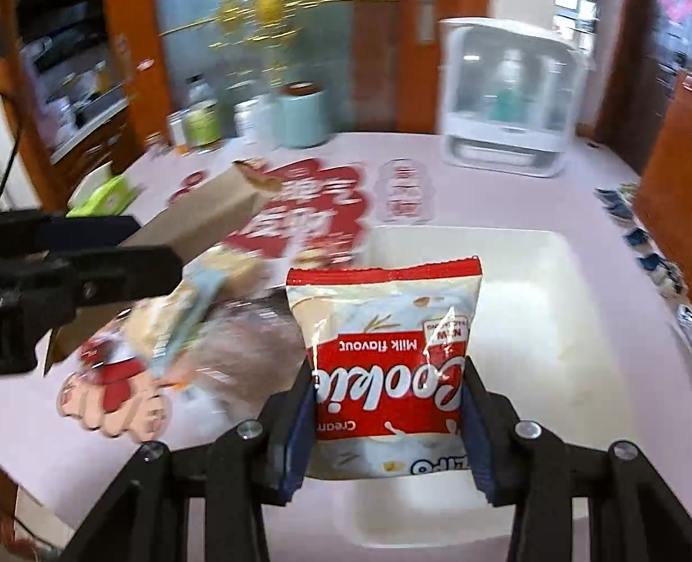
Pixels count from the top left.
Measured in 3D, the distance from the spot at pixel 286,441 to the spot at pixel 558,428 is 32.3 cm.
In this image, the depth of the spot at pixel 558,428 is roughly 27.3 cm.
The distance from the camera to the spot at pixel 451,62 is 47.5 cm.
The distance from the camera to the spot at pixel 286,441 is 7.1 cm.
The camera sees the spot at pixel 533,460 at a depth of 5.8 cm.
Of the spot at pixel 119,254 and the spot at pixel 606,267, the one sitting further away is the spot at pixel 606,267.
